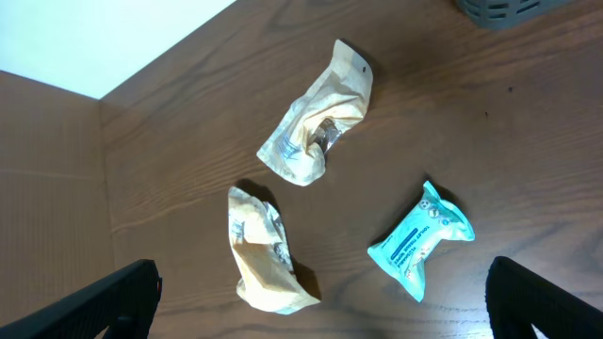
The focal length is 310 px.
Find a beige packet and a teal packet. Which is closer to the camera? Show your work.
Beige packet: pixel (268, 287), depth ≈ 42.8 cm
Teal packet: pixel (436, 221), depth ≈ 34.6 cm
Comparison: 34.6 < 42.8
Answer: teal packet
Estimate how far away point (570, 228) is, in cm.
32.7
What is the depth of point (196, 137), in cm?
60.4
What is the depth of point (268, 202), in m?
0.487
